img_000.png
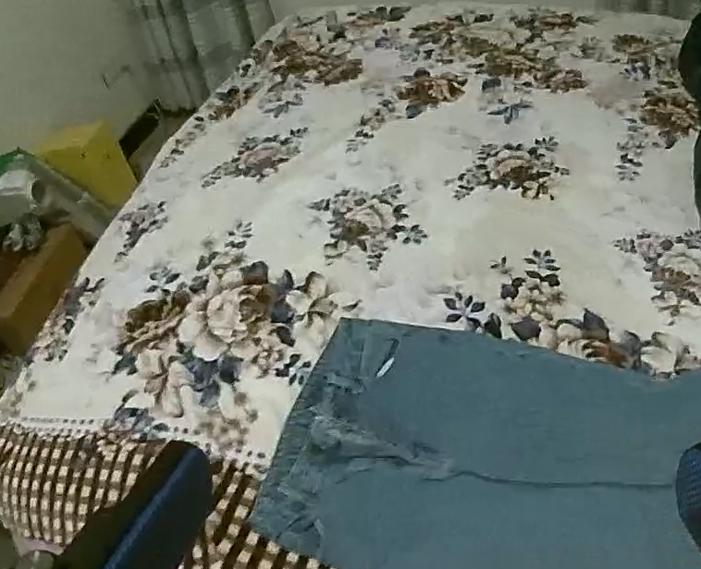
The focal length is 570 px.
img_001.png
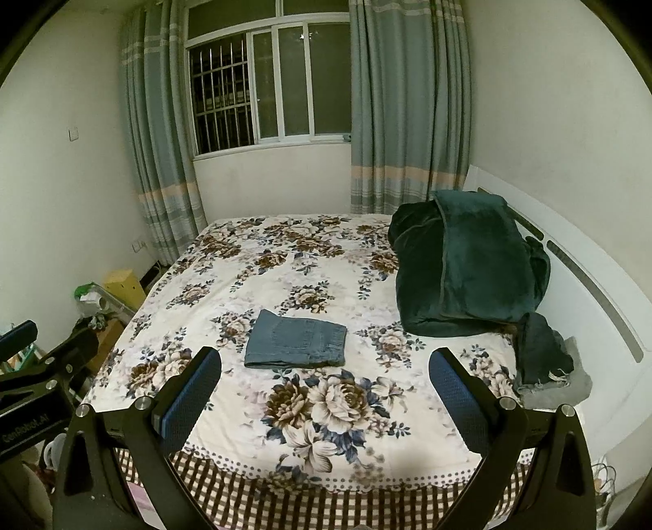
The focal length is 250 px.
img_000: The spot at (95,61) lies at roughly two hundred thirty-seven centimetres from the camera.
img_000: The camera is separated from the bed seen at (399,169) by one hundred twenty-nine centimetres.
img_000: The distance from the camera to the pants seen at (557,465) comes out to seventy-seven centimetres.
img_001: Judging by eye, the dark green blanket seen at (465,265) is ninety-four centimetres from the camera.
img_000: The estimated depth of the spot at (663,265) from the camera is ninety-seven centimetres.
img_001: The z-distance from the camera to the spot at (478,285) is eighty-nine centimetres.
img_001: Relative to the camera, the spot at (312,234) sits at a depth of one hundred sixty-nine centimetres.
